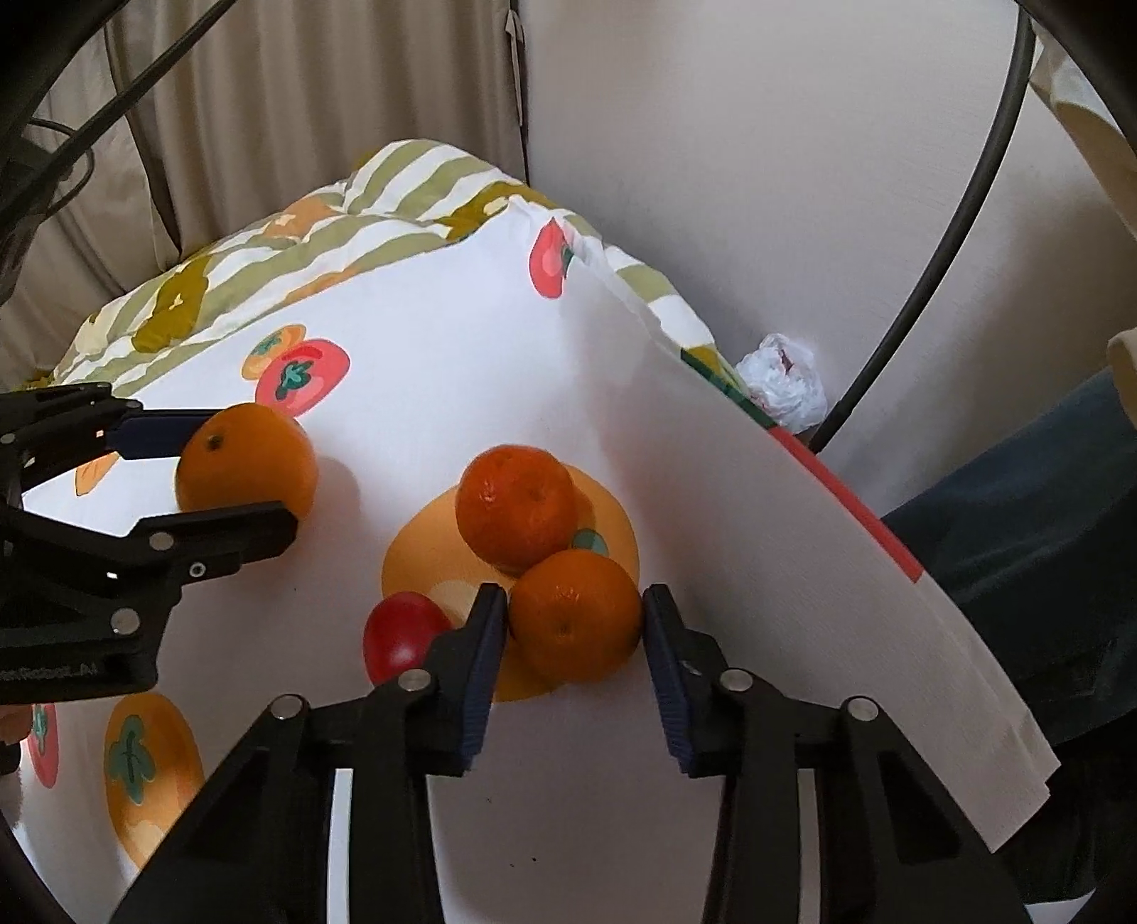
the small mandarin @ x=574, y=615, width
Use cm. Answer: 3.5 centimetres
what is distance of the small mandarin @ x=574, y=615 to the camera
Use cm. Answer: 10.3 centimetres
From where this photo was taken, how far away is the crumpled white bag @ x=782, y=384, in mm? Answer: 556 millimetres
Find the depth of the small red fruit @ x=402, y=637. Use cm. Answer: 10.6 centimetres
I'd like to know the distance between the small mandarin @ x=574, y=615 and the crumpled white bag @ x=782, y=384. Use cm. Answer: 57.2 centimetres
